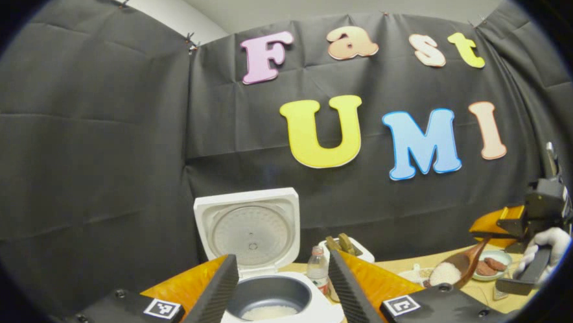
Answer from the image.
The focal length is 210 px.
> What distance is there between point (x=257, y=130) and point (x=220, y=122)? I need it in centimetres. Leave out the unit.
20.1
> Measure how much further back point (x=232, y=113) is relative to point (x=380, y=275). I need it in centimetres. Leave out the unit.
86.7
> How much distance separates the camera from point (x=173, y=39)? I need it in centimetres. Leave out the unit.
88.6
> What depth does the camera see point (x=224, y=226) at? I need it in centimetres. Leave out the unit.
46.9
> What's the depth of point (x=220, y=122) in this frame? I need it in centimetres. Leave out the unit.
97.2
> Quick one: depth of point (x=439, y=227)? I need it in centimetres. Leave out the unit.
71.1
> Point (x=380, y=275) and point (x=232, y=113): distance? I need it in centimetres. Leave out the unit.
98.7
